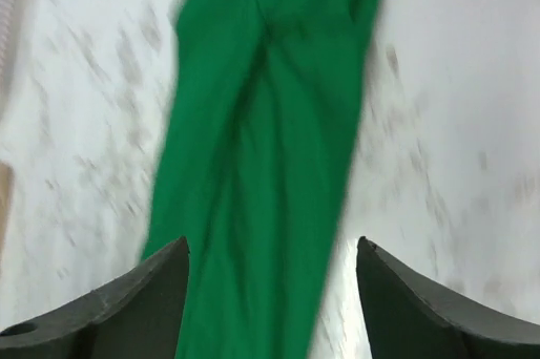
What's the horizontal offset of the green cloth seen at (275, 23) from the tool tip in this view?
Right: 0.1 inches.
Along the approach direction, how far must the gripper still advance to reach the green cloth?
9.7 inches.
